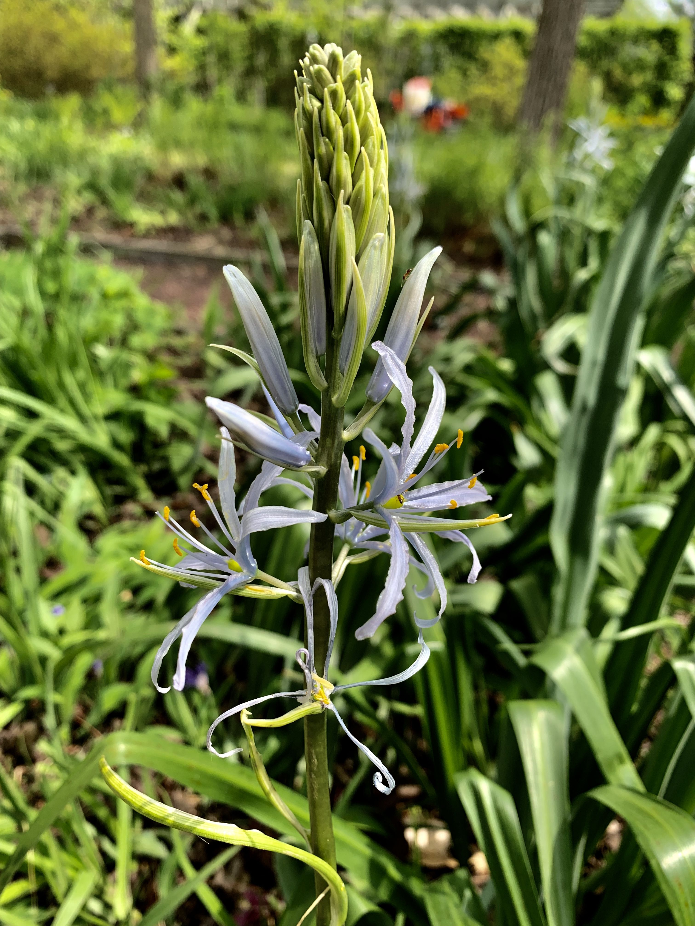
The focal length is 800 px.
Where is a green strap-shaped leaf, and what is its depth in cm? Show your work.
Location: (588, 702)
Opposite edges: (557, 637), (629, 787)
Apparent span = sqrt((629 - 557)^2 + (787 - 637)^2) = 166 px
Actual span: about 6.9 cm
Depth = focal length * actual span / apparent span = 800 * 6.9 / 166 = 33.3 cm
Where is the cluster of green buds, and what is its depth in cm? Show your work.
Location: (339, 211)
Opposite edges: (334, 44), (342, 403)
Apparent span = sqrt((342 - 334)^2 + (403 - 44)^2) = 359 px
Actual span: about 8.9 cm
Depth = focal length * actual span / apparent span = 800 * 8.9 / 359 = 19.8 cm
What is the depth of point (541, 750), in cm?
31.9
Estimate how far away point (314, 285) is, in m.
0.200
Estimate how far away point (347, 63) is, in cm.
20.3
